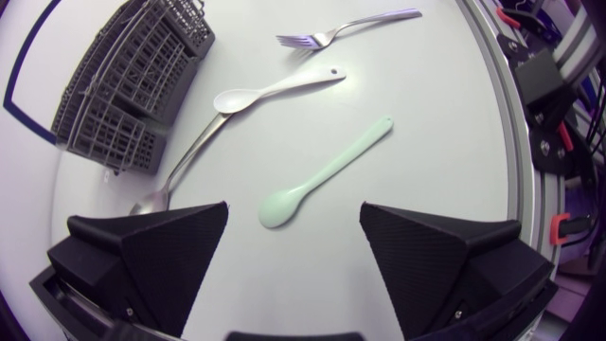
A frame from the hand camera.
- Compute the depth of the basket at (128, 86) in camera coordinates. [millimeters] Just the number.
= 148
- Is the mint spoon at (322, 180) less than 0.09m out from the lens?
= No
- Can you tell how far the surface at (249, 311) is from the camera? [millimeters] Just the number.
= 149
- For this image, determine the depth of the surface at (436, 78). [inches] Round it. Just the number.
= 7
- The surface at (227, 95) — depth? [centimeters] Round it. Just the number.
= 20
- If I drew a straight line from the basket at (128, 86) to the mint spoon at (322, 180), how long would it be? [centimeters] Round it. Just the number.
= 20
